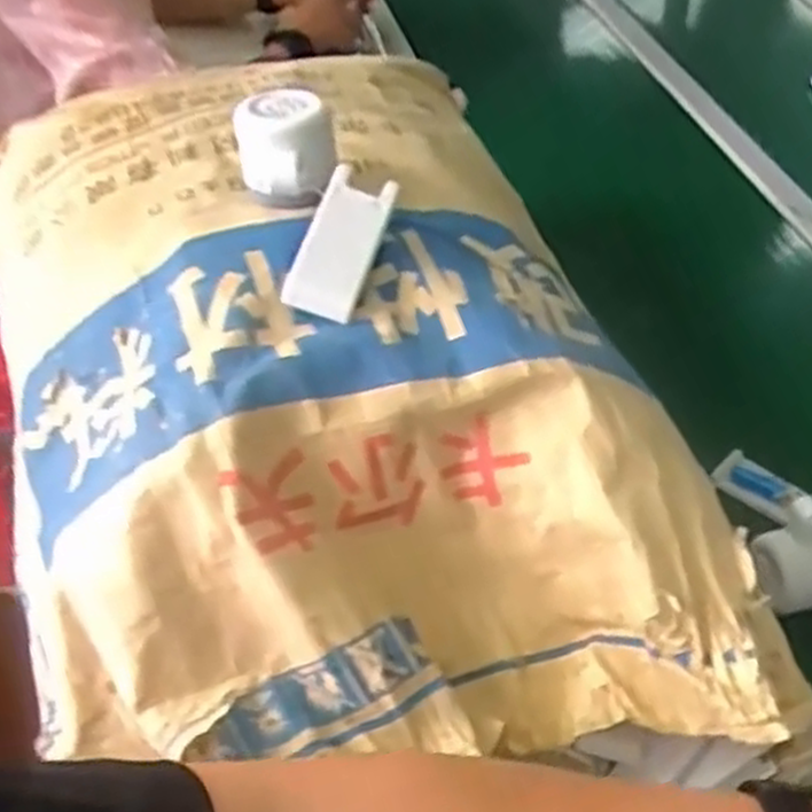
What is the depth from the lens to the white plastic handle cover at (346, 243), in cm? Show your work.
Edge pixels: (349, 166), (293, 308)
True size parallel to the image plane ≈ 8.6 cm
Size in the image = √((349 - 293)² + (308 - 166)²) = 153 px
Focal length ≈ 910 px
Depth = focal length × true size / size in the image = 910 × 8.6 / 153 = 51.2 cm
